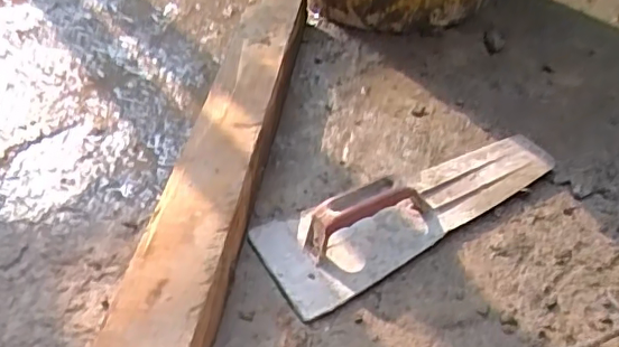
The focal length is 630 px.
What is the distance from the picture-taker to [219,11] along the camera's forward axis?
885 mm

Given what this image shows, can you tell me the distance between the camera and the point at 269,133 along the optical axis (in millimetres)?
642

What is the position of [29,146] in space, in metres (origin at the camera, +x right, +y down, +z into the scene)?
(-0.296, -0.029, 0.671)

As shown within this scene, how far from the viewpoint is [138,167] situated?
64.9cm

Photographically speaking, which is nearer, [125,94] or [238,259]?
[238,259]

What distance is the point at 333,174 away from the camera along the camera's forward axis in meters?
0.620

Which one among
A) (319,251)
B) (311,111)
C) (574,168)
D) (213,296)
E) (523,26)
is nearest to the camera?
(213,296)

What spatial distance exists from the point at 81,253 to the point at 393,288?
27.4 cm

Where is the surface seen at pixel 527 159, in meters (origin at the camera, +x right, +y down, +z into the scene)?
(0.211, -0.014, 0.612)

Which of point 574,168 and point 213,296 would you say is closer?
point 213,296

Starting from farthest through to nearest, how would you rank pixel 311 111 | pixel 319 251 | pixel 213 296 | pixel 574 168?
1. pixel 311 111
2. pixel 574 168
3. pixel 319 251
4. pixel 213 296

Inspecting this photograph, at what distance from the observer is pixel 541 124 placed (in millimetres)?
660

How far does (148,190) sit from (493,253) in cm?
32.9

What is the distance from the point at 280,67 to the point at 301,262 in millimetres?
225

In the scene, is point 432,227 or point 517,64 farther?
point 517,64

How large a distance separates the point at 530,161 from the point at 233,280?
0.304 metres

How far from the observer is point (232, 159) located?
1.866 feet

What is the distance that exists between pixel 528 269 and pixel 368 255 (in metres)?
0.134

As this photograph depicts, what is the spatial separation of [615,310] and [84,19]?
0.754m

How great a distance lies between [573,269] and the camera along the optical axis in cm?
52.9

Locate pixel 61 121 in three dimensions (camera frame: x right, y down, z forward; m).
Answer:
(-0.277, -0.058, 0.707)

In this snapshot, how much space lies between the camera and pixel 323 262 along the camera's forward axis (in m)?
0.537

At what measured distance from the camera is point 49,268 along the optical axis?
55.6 centimetres
